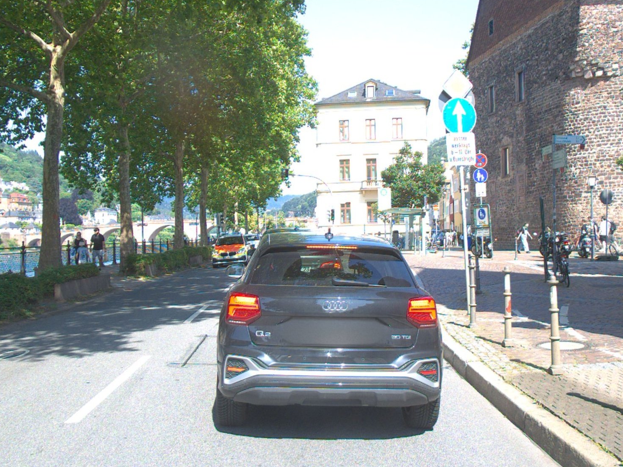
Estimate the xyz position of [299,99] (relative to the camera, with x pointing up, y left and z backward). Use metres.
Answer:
(7.46, 0.71, -39.72)

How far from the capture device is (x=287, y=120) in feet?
126

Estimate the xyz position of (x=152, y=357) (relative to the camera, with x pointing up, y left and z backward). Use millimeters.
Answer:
(-1449, 1959, -8365)

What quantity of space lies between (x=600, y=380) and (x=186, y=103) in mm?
31744

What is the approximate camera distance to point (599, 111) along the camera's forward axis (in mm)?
39031

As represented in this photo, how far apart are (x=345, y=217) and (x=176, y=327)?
58.6 metres

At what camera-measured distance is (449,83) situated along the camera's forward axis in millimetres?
11081

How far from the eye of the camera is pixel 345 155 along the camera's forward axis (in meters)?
69.0

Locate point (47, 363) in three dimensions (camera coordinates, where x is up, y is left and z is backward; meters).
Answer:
(-1.53, 3.27, -8.43)

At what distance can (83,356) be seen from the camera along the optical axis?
8.83 m

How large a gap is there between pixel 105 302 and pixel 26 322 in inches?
145

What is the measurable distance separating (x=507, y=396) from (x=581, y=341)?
2.60m

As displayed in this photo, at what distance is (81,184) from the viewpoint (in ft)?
132

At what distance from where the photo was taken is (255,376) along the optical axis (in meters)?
4.85

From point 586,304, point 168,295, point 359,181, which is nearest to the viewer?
point 586,304

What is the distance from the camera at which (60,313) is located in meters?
15.1

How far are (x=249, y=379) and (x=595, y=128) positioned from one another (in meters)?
38.7

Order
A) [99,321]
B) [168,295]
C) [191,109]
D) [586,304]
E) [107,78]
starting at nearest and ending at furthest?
[586,304]
[99,321]
[168,295]
[107,78]
[191,109]

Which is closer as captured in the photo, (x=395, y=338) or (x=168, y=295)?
(x=395, y=338)

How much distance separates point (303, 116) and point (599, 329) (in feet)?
103

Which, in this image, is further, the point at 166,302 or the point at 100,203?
the point at 100,203

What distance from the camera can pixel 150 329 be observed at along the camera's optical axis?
36.1 feet

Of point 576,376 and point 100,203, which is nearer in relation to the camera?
point 576,376
